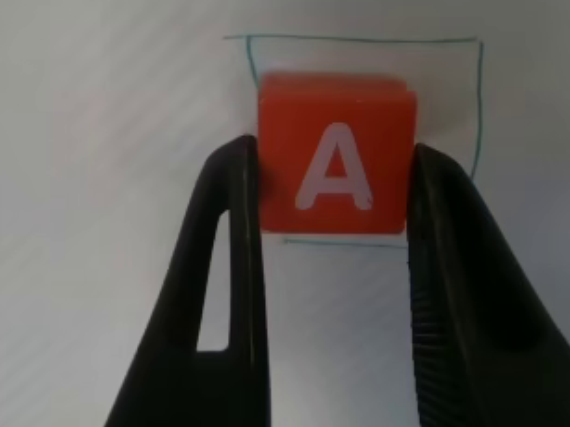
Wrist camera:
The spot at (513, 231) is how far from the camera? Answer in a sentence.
That's 14.1 cm.
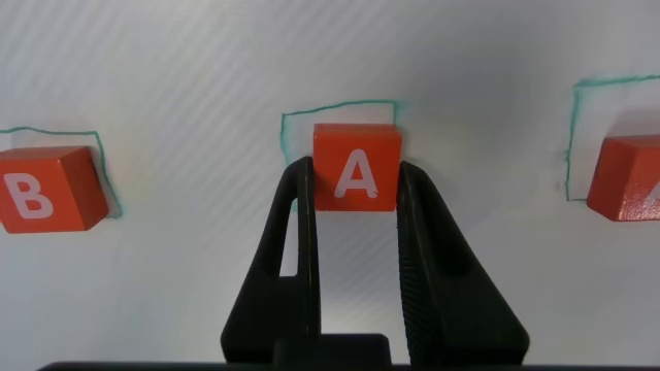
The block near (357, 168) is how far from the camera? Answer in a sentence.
That's 11.6 cm.
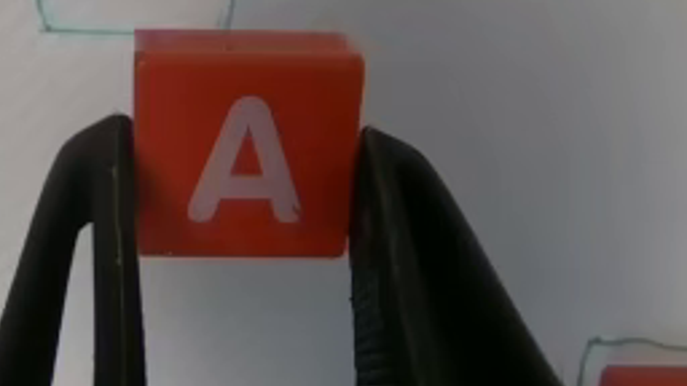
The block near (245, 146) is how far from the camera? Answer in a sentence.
That's 11.8 cm.
